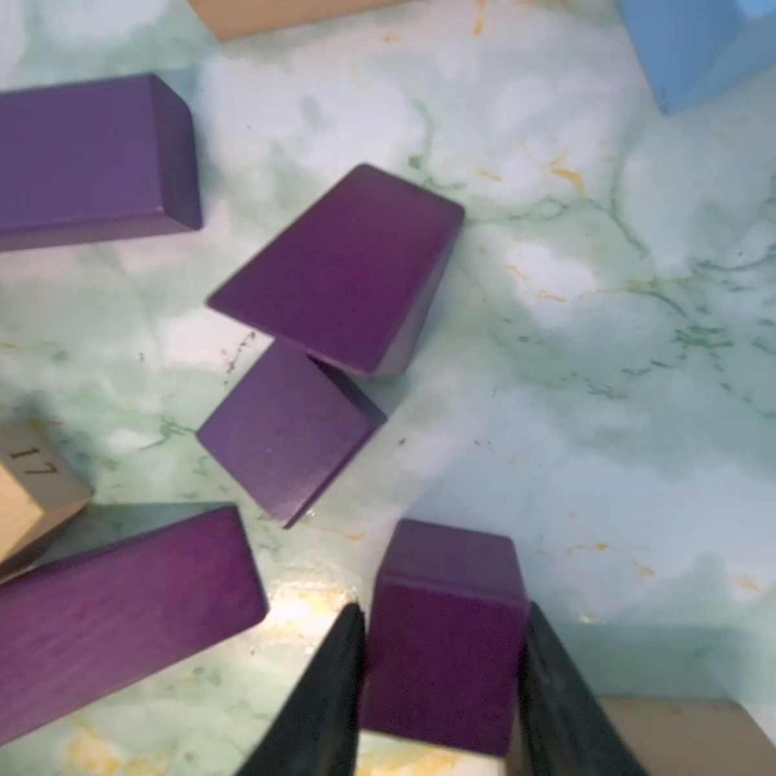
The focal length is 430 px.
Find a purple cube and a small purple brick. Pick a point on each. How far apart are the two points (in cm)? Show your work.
Purple cube: at (449, 623), depth ≈ 7.8 cm
Small purple brick: at (293, 421), depth ≈ 9.8 cm
Difference in the image plane ≈ 4.7 cm
Depth difference = 9.8 − 7.8 = 2.0 cm
Straight-line distance = √(difference in the image plane² + depth difference²) = √(4.7² + 2.0²) = 5.1 cm
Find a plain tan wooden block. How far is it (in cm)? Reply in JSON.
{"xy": [4, 491], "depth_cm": 10.0}
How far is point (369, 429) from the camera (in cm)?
9.8
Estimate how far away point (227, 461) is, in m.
0.098
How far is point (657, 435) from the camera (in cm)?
10.9
